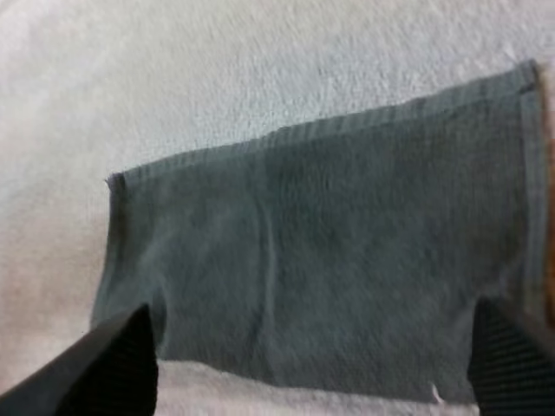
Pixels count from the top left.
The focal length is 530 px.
Pixel (346, 97) — depth?

~30.5 cm

Which is nearer to the camera, would you say: pixel (458, 165) or pixel (200, 216)?

pixel (458, 165)

What's the range from the camera to pixel (146, 288)?

~39.6 cm

